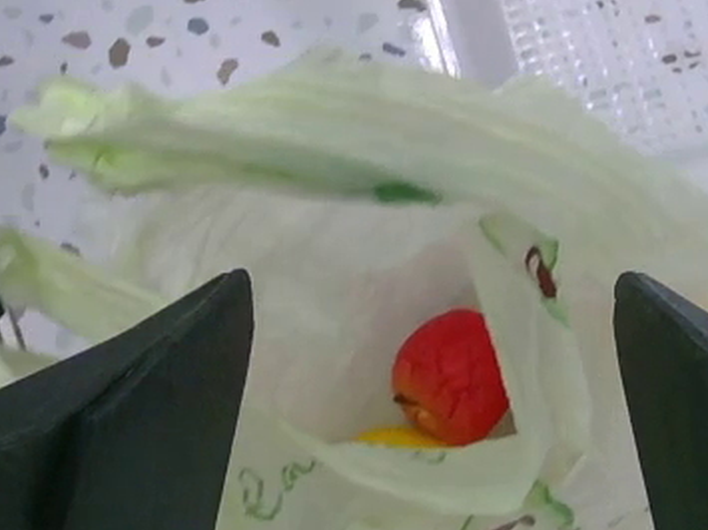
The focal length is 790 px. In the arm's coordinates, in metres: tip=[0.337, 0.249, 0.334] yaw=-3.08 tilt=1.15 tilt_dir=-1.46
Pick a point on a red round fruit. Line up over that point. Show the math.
Red round fruit: pixel (447, 375)
Spot straight below the gripper: (491, 369)
Error right in the picture ≈ -0.022 m
Error up in the picture ≈ -0.003 m
Picture right, in the arm's axes = (cos(yaw), sin(yaw)) = (cos(-3.08), sin(-3.08)) = (-0.998, -0.062)
Picture up, in the arm's axes = (-sin(yaw), cos(yaw)) = (0.062, -0.998)
Move = error right × picture right + error up × picture up = -0.022 × (-0.998, -0.062) + (-0.003) × (0.062, -0.998) = (0.022, 0.004) m
Goal = tip + move = (0.337, 0.249) + (0.022, 0.004) = (0.359, 0.253) m
Length of the move = √(0.022² + 0.004²) = 0.022 m
Lined up before the move (within 0.02 m)? 0.022 ≥ 0.02, so no
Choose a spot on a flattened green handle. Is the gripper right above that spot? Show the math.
Flattened green handle: pixel (286, 134)
Spot straight below the gripper: (491, 369)
Error right in the picture ≈ -0.041 m
Error up in the picture ≈ 0.046 m
Picture right, in the arm's axes = (cos(yaw), sin(yaw)) = (cos(-3.08), sin(-3.08)) = (-0.998, -0.062)
Picture up, in the arm's axes = (-sin(yaw), cos(yaw)) = (0.062, -0.998)
Move = error right × picture right + error up × picture up = -0.041 × (-0.998, -0.062) + 0.046 × (0.062, -0.998) = (0.044, -0.043) m
Goal = tip + move = (0.337, 0.249) + (0.044, -0.043) = (0.381, 0.206) m
Length of the move = √(0.044² + (-0.043)²) = 0.062 m
Lined up (within 0.02 m)? 0.062 ≥ 0.02, so no
